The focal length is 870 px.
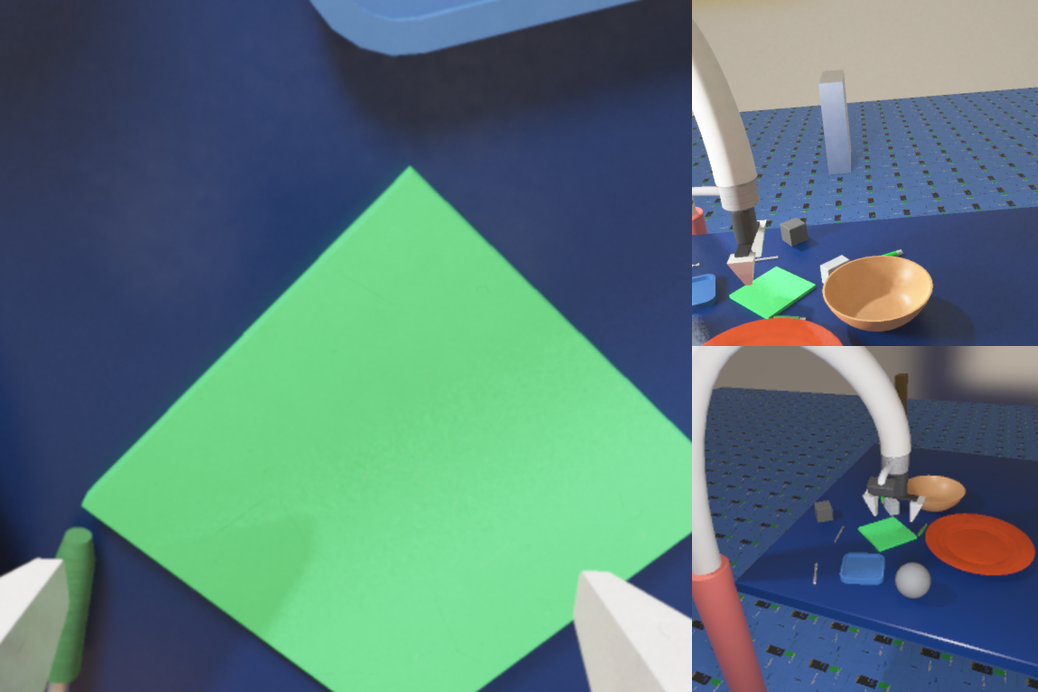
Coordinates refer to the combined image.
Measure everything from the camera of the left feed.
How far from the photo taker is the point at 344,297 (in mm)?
180

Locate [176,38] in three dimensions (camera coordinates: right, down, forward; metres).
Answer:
(-0.032, -0.058, 0.165)

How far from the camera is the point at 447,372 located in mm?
187

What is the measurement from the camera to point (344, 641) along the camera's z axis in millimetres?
215

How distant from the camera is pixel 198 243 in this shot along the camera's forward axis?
181mm

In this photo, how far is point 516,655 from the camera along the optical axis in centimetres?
21.8

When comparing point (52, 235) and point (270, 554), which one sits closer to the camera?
point (52, 235)

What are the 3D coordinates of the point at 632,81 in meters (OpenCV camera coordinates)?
(0.055, -0.051, 0.169)

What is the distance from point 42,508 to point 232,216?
0.283ft

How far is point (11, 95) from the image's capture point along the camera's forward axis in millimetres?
168

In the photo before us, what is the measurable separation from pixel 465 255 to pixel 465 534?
0.221 ft

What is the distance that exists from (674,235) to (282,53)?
88 mm

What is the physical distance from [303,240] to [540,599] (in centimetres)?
10.4

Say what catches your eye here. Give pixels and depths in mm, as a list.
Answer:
- tile (407, 466): 196 mm
- plug (77, 621): 209 mm

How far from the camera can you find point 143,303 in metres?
0.186

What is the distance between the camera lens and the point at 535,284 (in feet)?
0.608
